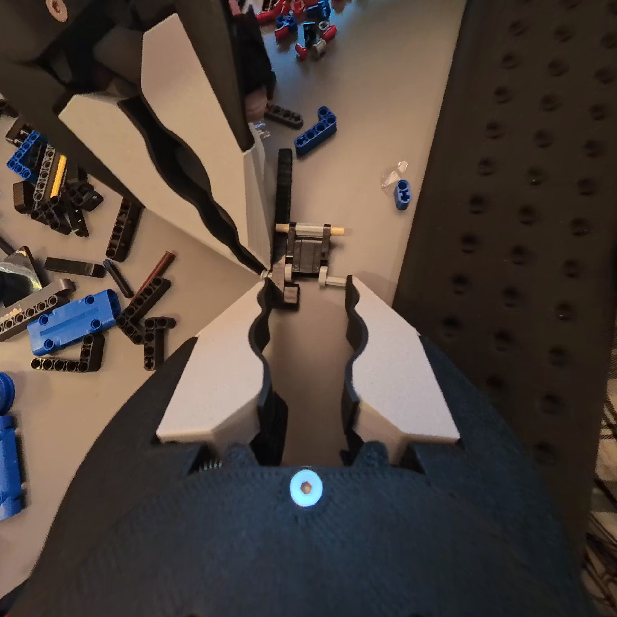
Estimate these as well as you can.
Is the gap between the camera and the grey table near column 360, row 100 smaller than 31cm?
Yes.

Please report the distance between the lens and point column 258, row 79. Give it in cm. Number only.
10.9

Range to point column 194, row 222? Give it in cm. Number only.
12.6

From this vantage point, how far off is the perforated black board near column 517, row 233? Give it in cm. Number only.
12.8

